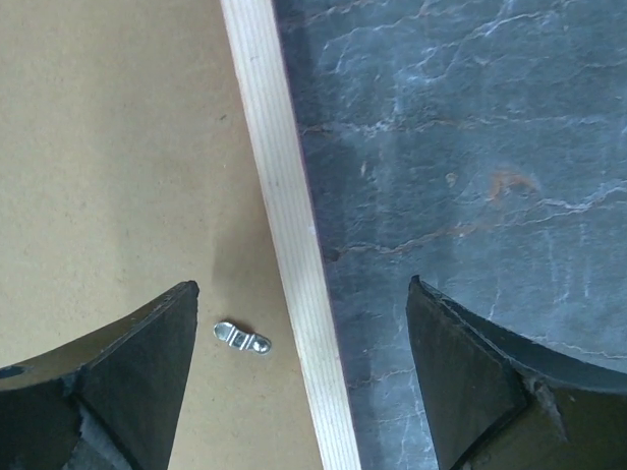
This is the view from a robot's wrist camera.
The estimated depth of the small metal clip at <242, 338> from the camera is 18.0 centimeters.
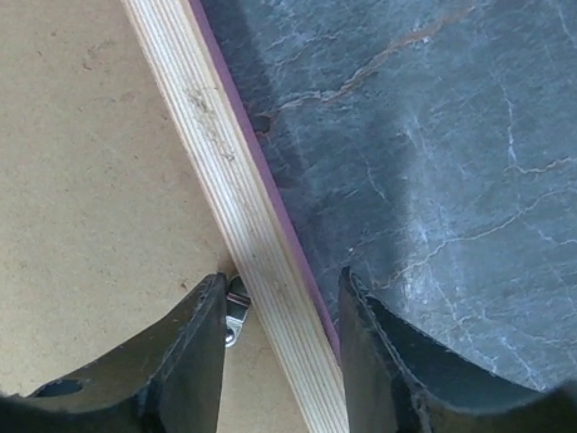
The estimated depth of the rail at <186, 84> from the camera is 14.3 centimeters.
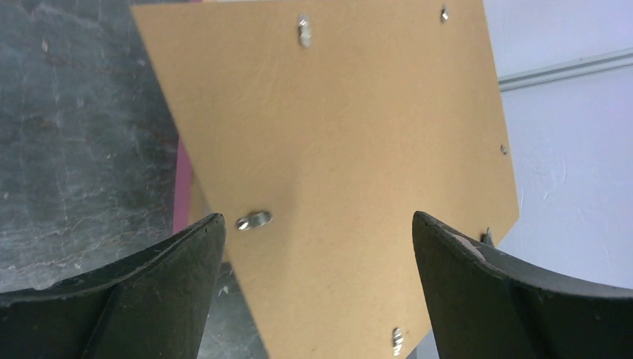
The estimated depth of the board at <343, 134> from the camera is 24.4 centimeters.
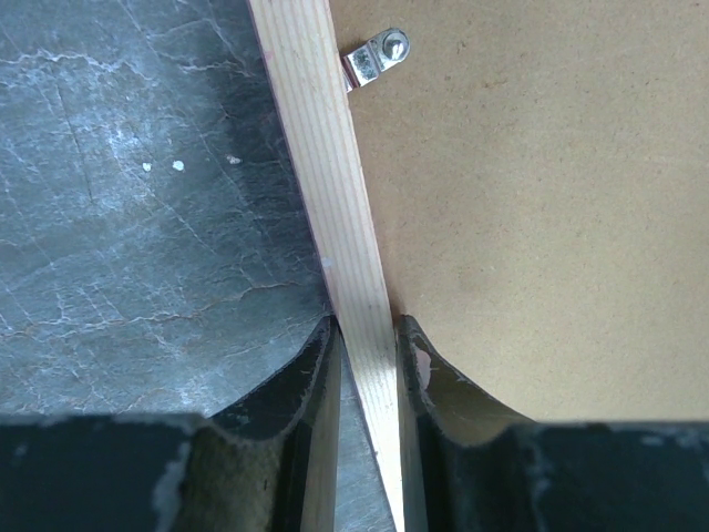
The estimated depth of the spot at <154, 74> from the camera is 11.2 centimeters.
